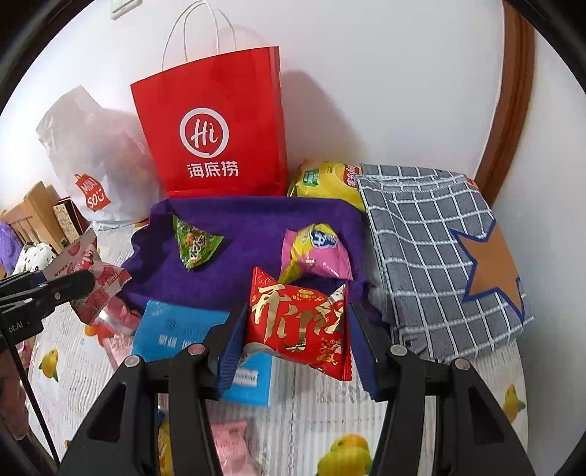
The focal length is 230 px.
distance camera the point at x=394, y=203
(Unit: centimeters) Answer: The point at x=394, y=203 sits about 34.2 centimeters away.
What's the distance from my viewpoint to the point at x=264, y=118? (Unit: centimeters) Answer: Close to 26.1 centimeters.
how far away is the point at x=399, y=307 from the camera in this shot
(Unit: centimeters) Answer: Estimated at 22.0 centimeters.
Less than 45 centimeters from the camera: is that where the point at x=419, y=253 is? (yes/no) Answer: Yes.
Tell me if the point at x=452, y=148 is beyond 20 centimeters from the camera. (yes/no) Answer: Yes.
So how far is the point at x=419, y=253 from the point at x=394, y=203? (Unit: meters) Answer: Best guess: 0.100 meters.
